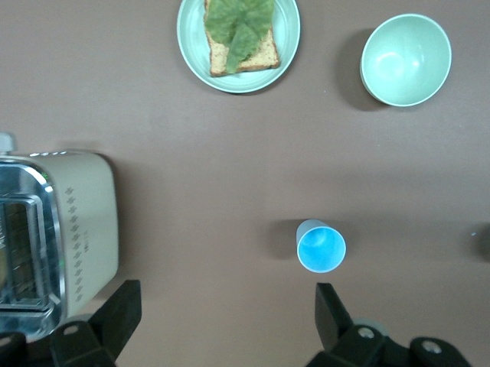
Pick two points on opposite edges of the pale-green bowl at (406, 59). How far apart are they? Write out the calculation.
Real span ≈ 13.7 cm
Opposite edges: (360, 60), (451, 60)
Span in pixels = 451 - 360 = 91 px
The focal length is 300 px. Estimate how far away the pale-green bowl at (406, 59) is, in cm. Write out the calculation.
Depth = focal length × real span / span in pixels = 300 × 13.7 / 91 = 45.2 cm
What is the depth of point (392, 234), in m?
0.551
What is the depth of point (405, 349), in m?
0.104
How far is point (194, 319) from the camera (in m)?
0.590
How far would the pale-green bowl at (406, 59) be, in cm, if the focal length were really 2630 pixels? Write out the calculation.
Depth = focal length × real span / span in pixels = 2630 × 13.7 / 91 = 395.9 cm
